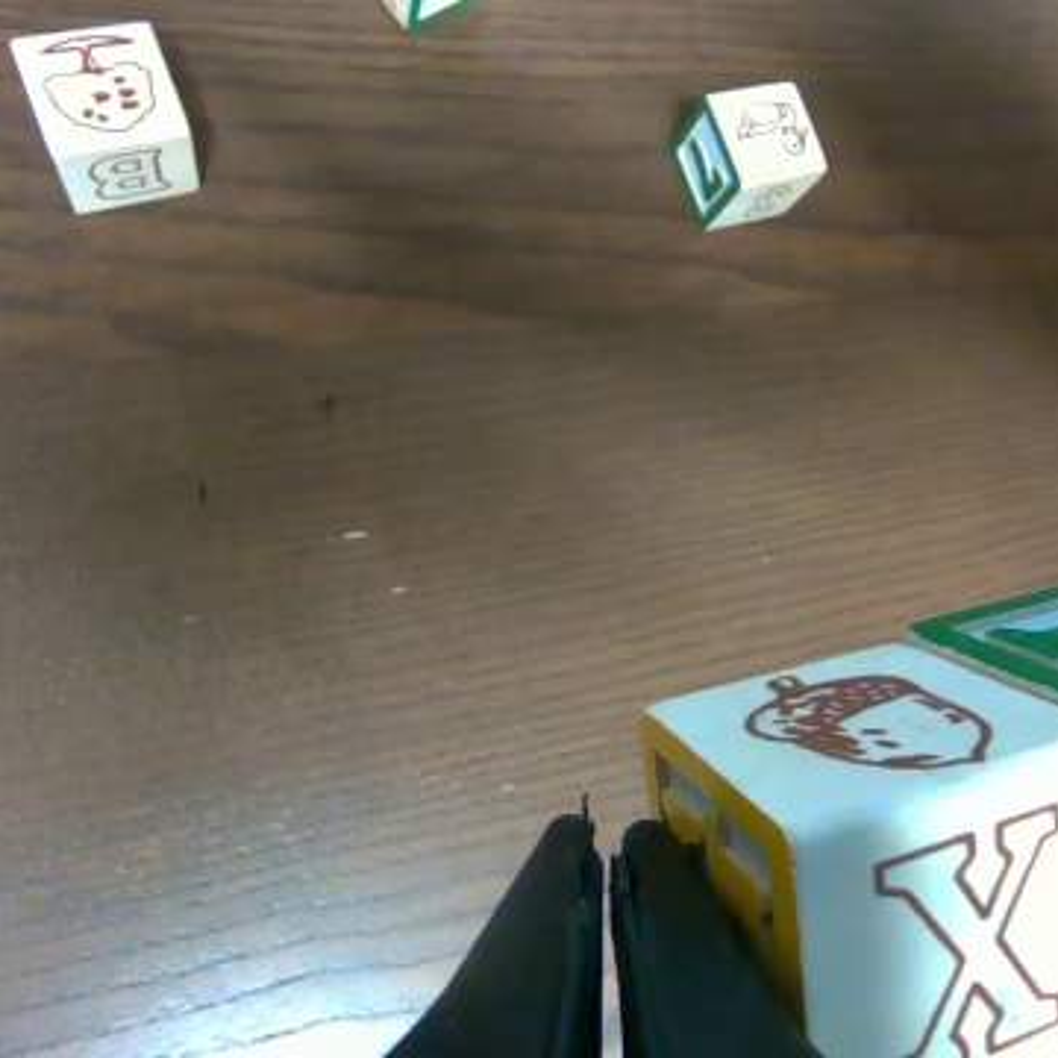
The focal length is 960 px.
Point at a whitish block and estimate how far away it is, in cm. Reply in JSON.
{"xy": [101, 92], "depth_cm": 21.4}
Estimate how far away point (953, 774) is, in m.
0.08
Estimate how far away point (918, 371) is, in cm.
31.0
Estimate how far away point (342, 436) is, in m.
0.25
